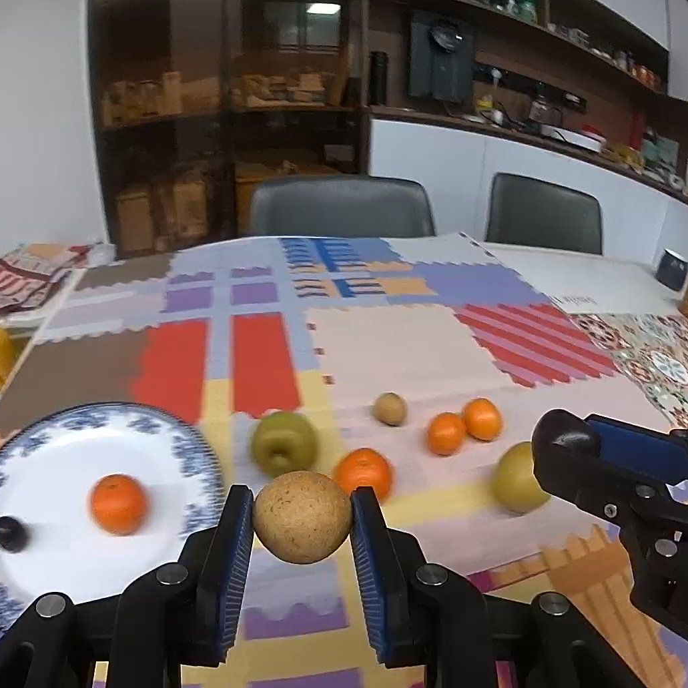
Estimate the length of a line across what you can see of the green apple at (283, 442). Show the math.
Physical span ≈ 4.7 cm
Endpoints: (248, 450), (318, 436)
Span in pixels = √((318 − 248)² + (450 − 436)²) = 71 px
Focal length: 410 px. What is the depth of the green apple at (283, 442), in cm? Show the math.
Distance = focal length × physical span ÷ span in pixels = 410 × 4.7 ÷ 71 = 27.1 cm
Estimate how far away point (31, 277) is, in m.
1.16
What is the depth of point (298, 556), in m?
0.11
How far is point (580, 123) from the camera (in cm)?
127.3
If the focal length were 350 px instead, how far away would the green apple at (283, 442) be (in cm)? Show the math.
Distance = focal length × physical span ÷ span in pixels = 350 × 4.7 ÷ 71 = 23.2 cm
